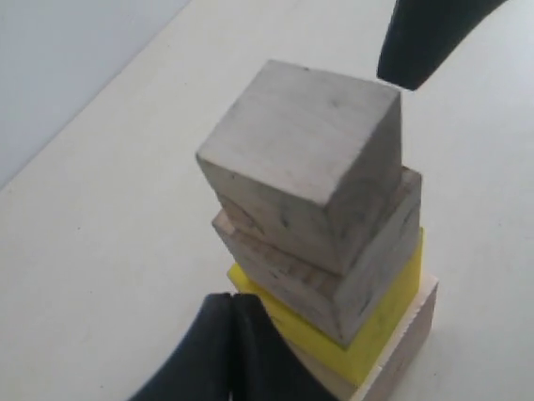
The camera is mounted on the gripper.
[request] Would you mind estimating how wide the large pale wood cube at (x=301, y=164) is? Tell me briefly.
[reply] Somewhere near 5.1 cm.
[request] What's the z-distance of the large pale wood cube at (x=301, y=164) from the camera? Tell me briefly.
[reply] Around 10.9 cm.
